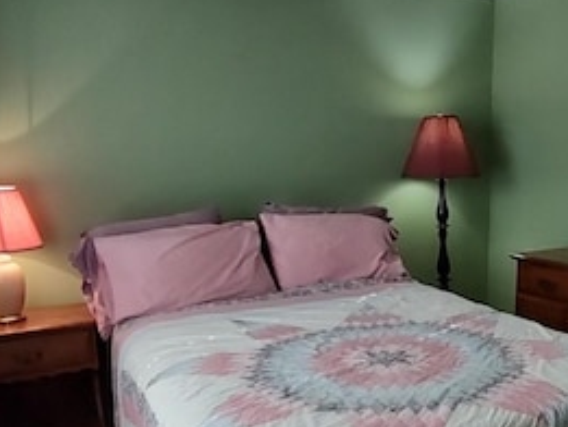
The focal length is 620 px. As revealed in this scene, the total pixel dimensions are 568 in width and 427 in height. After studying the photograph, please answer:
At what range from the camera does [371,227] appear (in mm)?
3051

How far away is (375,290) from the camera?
9.07 feet

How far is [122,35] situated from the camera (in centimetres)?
318

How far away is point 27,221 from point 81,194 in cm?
42

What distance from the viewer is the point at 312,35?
3.51 meters

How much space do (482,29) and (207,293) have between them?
8.04 ft

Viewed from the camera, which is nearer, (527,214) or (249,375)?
(249,375)

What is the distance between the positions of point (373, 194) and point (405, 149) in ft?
1.13

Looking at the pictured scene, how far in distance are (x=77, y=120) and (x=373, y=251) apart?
1484 mm

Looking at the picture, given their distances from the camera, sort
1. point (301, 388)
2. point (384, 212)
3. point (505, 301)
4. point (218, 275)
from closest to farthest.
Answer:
1. point (301, 388)
2. point (218, 275)
3. point (384, 212)
4. point (505, 301)

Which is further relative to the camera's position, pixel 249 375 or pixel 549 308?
pixel 549 308

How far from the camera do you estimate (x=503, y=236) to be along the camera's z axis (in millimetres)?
3855

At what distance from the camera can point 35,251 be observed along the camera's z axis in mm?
3065

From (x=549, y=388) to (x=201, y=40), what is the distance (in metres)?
2.45

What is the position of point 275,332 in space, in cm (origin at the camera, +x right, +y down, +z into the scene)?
(-2, 43, 220)

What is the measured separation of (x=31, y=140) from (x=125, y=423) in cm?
143

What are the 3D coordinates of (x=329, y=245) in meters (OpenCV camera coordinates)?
(0.23, 0.16, 2.95)

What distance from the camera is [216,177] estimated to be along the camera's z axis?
11.0 feet

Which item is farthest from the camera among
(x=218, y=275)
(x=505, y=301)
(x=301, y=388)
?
(x=505, y=301)

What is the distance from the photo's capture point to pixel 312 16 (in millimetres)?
3512

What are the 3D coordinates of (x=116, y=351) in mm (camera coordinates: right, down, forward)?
(-631, 550, 2488)

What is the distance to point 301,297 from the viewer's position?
2727 millimetres

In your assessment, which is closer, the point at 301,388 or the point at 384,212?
the point at 301,388
